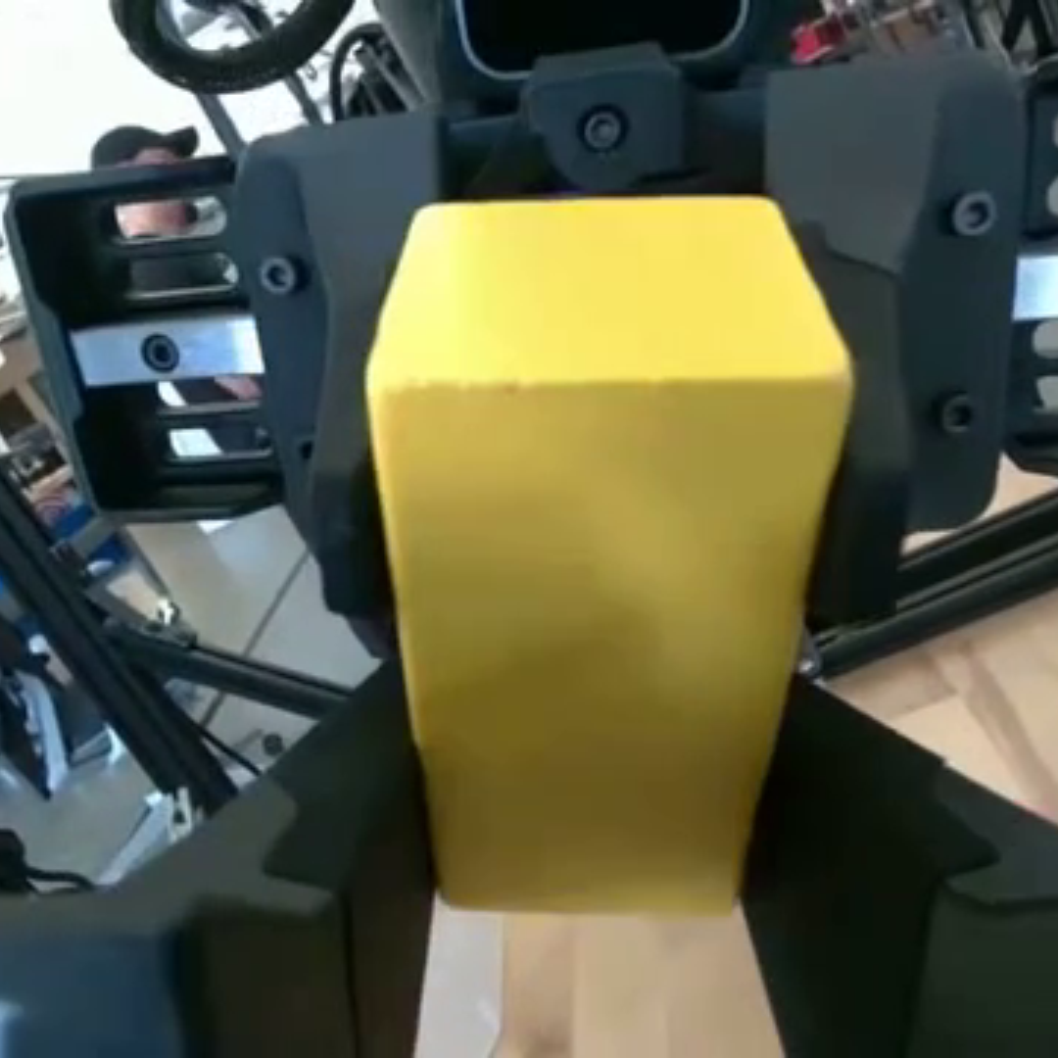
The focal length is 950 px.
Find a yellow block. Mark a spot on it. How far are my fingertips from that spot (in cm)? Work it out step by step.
Where the fingertips would meet: at (585, 683), depth: about 10.9 cm
Yellow block: at (609, 365), depth: about 6.0 cm
Forward = object depth - fingertip depth = 6.0 - 10.9 = -4.9 cm
Right of the fingertips: about -0.3 cm
Down from the fingertips: about -2.8 cm
Straight-line distance = sqrt(forward^2 + right^2 + down^2) = sqrt((-4.9)^2 + (-0.3)^2 + (-2.8)^2) = 5.7 cm
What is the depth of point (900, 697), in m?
0.541
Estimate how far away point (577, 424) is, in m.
0.061
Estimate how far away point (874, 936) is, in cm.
6.7
